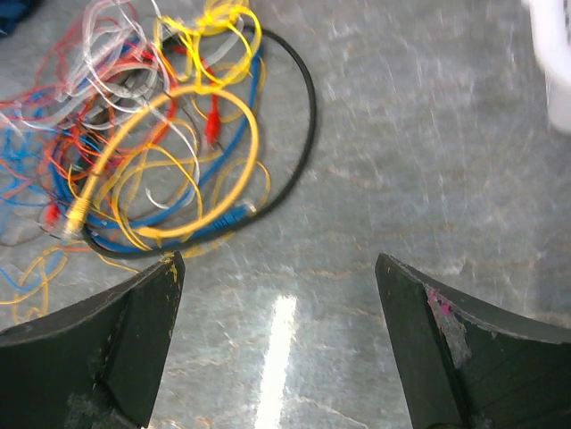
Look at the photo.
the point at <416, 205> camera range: 26.7 centimetres
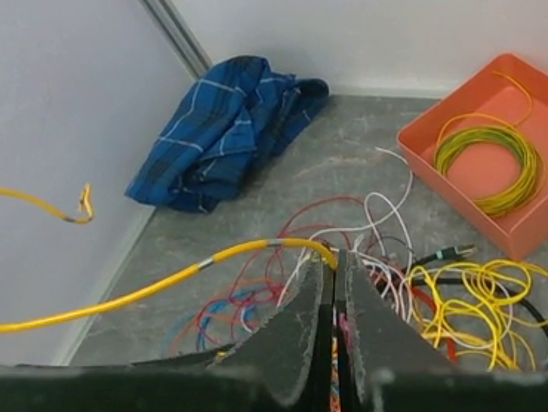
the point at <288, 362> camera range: 8.1 centimetres
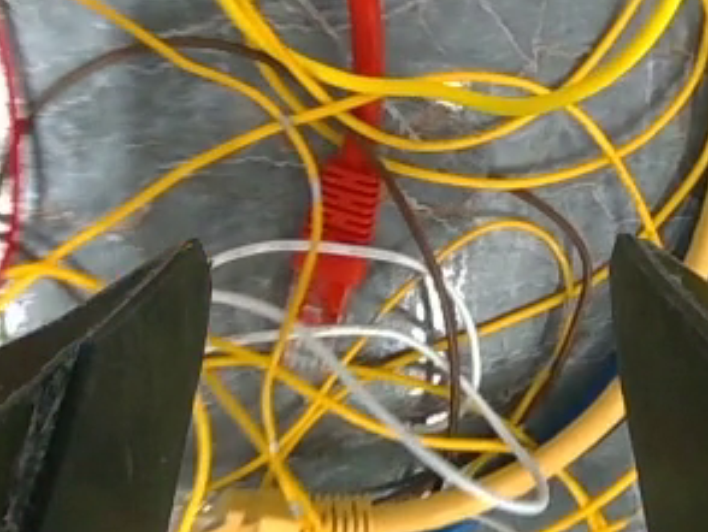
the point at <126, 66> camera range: 17.1 centimetres
